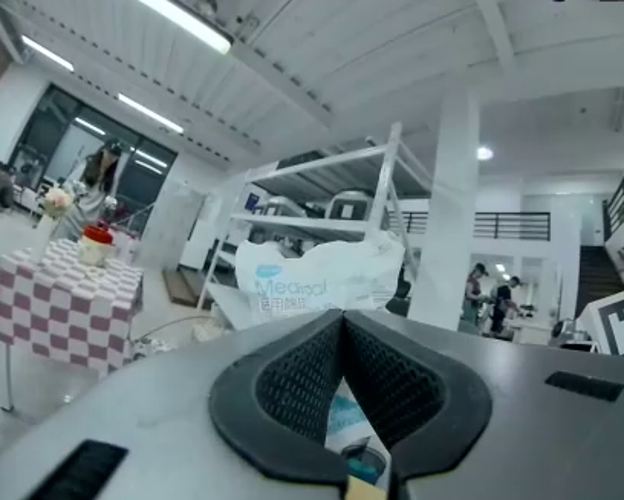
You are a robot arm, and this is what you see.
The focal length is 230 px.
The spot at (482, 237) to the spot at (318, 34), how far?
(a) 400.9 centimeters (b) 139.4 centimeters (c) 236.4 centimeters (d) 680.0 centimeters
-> d
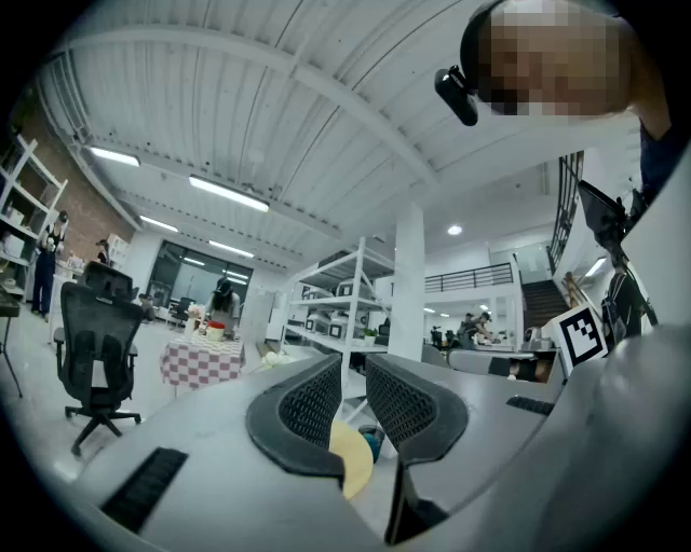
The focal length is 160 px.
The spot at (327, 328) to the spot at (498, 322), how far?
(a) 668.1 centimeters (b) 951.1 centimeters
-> a
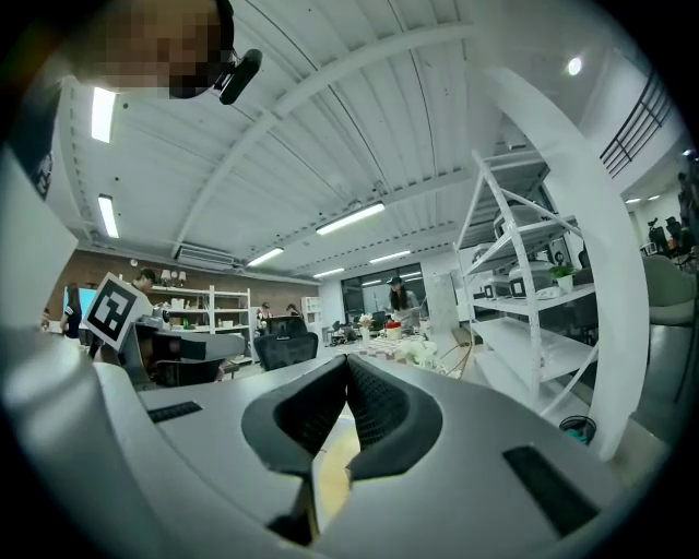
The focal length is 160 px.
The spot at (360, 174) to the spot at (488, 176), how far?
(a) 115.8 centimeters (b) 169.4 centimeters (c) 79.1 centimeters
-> b
